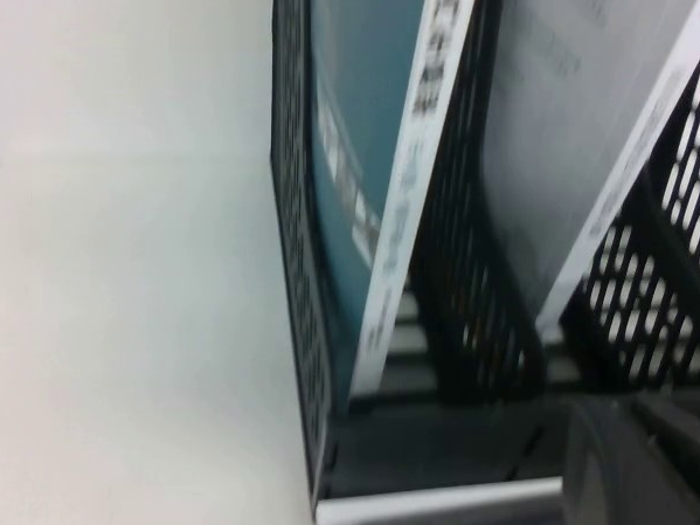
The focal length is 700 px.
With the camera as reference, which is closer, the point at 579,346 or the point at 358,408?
the point at 358,408

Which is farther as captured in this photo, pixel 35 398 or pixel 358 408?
pixel 35 398

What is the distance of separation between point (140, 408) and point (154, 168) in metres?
0.207

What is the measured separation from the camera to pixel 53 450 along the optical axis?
14.19 inches

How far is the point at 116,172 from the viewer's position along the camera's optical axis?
20.28 inches

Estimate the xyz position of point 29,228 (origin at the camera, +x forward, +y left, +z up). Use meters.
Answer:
(0.475, 0.215, 0.023)

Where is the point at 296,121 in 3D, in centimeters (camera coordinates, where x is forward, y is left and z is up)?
(37.3, 2.9, 7.6)

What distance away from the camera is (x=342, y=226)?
0.952 ft

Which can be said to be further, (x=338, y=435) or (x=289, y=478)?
(x=289, y=478)

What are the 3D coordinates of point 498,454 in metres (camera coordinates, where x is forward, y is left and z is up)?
(0.299, -0.063, -0.082)

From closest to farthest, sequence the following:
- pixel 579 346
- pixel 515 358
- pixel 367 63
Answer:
pixel 367 63, pixel 515 358, pixel 579 346

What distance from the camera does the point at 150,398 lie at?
1.271 feet

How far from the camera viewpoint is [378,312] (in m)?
0.265

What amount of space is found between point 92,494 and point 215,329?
11.7cm

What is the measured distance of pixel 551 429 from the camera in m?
0.292

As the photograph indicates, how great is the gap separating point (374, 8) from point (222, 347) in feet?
0.812

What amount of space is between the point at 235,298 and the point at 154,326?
0.052 meters

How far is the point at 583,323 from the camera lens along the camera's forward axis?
437mm

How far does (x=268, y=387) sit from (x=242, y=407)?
0.019 m

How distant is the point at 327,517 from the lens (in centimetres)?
31.6

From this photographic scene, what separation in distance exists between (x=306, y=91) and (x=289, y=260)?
12.6 centimetres

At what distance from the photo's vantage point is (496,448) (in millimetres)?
297

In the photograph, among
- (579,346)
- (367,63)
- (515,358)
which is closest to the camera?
(367,63)
